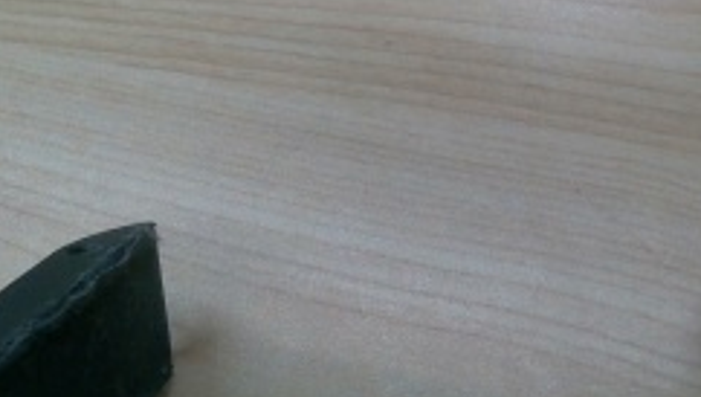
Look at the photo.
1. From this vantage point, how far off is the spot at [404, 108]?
12.4 cm
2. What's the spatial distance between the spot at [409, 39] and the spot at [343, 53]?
1.4 cm
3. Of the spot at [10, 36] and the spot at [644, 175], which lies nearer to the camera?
the spot at [644, 175]
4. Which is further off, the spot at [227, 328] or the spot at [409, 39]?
the spot at [409, 39]
